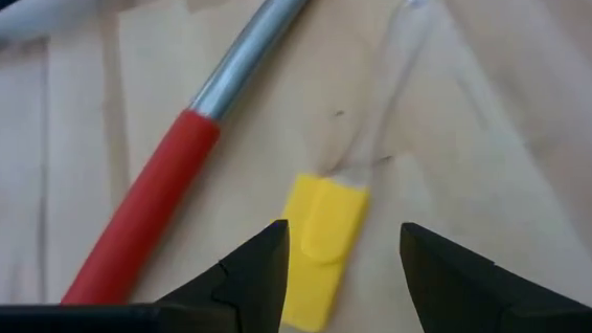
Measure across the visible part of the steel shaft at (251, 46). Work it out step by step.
Real size ≈ 1.7 cm
Endpoints: (238, 36), (264, 55)
Size in pixels = √((264 − 238)² + (55 − 36)²) = 32 px
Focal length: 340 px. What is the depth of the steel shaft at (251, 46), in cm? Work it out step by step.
Depth = focal length × real size ÷ size in pixels = 340 × 1.7 ÷ 32 = 18.1 cm
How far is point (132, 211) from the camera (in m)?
0.142
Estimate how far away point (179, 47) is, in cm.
19.1
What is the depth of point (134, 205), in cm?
14.3
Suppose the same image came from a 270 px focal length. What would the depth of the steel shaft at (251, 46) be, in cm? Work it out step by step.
Depth = focal length × real size ÷ size in pixels = 270 × 1.7 ÷ 32 = 14.3 cm
